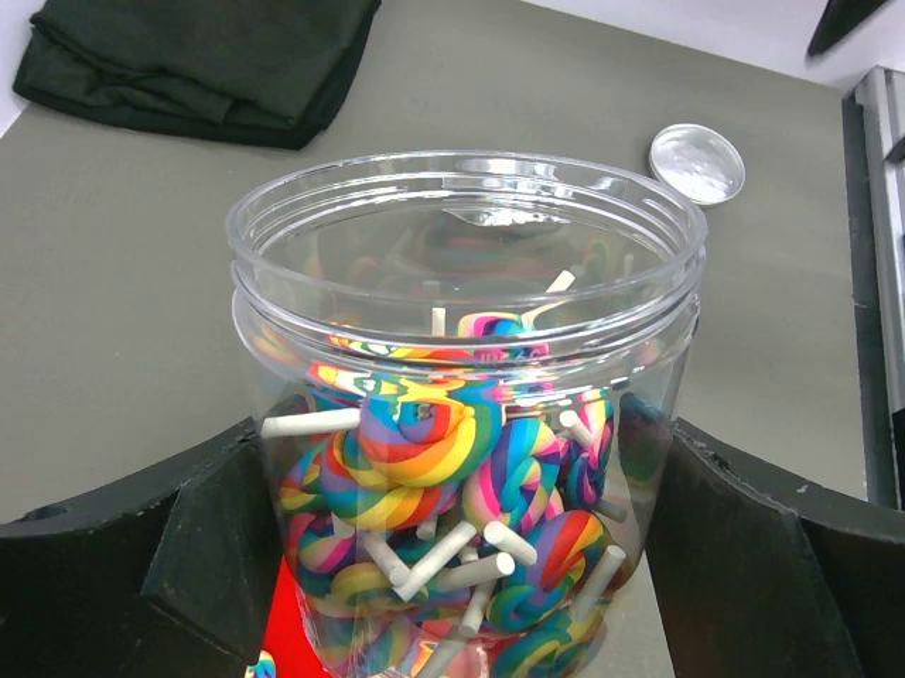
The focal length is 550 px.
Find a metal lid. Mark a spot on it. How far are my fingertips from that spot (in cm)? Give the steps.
Where the fingertips would meet: pixel (463, 411), depth ≈ 14.9 cm
Metal lid: pixel (696, 161), depth ≈ 50.2 cm
Forward = object depth − fingertip depth = 50.2 − 14.9 = 35.3 cm
Right of the fingertips ≈ 21.6 cm
Down from the fingertips ≈ -18.2 cm
Straight-line distance = √(forward² + right² + down²) = √(35.3² + 21.6² + (-18.2)²) = 45.2 cm
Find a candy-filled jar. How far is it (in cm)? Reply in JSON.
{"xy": [526, 403], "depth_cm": 7.8}
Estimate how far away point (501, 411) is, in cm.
7.8
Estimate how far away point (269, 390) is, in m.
0.088
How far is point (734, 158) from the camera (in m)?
0.506
